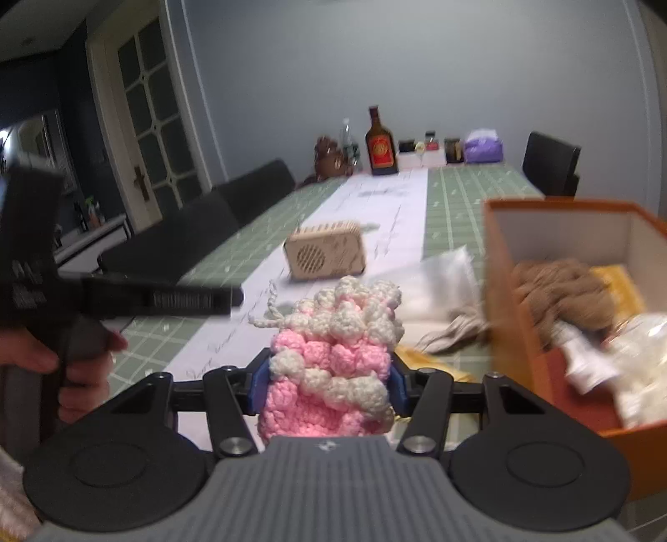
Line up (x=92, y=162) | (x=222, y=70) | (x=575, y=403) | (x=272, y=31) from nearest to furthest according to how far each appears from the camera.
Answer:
(x=575, y=403) < (x=272, y=31) < (x=222, y=70) < (x=92, y=162)

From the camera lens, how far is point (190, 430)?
0.877ft

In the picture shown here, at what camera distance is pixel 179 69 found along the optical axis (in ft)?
3.865

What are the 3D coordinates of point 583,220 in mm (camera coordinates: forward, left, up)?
(276, -303, 71)

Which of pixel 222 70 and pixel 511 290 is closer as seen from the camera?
pixel 511 290

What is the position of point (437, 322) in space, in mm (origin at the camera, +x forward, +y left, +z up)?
(325, -118, -45)

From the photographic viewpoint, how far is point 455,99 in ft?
3.211

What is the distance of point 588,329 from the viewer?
0.206m

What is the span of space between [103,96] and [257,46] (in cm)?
124.8

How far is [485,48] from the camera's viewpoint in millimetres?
822

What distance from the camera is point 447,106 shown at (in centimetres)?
100.2

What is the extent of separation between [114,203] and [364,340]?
2341mm

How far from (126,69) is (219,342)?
209.1cm

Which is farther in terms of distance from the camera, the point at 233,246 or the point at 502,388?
the point at 233,246

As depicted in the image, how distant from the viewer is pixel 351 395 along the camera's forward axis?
10.5 centimetres

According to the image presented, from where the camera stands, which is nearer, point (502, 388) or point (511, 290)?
point (502, 388)

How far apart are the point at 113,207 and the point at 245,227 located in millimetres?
1666

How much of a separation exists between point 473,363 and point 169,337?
0.413m

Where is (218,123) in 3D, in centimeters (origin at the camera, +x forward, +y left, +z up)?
(131.4, 53.2, 75.7)

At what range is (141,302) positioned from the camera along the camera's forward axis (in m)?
0.135

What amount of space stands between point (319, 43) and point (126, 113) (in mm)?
1398

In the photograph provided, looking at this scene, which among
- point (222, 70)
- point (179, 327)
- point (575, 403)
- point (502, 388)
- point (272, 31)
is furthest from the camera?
point (222, 70)

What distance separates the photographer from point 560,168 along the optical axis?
1.899ft
